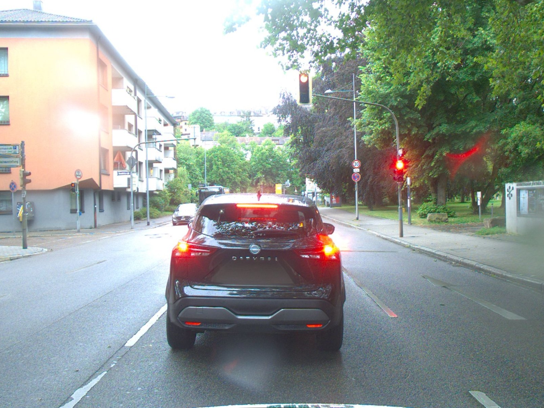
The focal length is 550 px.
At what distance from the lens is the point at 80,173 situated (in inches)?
1270

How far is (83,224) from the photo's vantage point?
114 feet

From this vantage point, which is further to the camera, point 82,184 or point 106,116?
point 106,116

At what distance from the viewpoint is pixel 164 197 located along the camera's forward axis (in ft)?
189

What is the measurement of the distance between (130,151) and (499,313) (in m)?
38.7

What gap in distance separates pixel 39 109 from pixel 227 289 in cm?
3192

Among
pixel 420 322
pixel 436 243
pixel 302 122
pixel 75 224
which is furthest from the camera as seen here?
pixel 302 122

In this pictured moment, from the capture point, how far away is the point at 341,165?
53334 millimetres

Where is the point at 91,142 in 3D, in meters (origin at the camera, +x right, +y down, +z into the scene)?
(-10.96, -3.55, 33.55)

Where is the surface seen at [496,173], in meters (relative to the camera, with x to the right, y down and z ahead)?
(13.70, -1.77, 33.18)

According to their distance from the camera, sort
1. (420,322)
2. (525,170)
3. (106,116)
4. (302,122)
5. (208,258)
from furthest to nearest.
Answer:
(302,122) > (106,116) > (525,170) > (420,322) > (208,258)

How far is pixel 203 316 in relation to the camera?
16.5ft

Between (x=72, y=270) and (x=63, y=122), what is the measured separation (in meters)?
22.2

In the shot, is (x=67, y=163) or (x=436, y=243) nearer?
(x=436, y=243)

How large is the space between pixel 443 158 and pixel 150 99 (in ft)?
111

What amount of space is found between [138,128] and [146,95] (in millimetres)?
5922

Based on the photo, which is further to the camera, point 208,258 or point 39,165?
point 39,165

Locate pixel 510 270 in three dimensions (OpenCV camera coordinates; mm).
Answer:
(5171, 1367, 11817)

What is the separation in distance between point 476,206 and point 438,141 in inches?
234

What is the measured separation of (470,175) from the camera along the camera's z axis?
1319 inches

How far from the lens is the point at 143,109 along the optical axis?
51.7 meters

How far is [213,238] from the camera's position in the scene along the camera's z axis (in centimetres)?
532

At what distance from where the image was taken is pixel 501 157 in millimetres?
31831
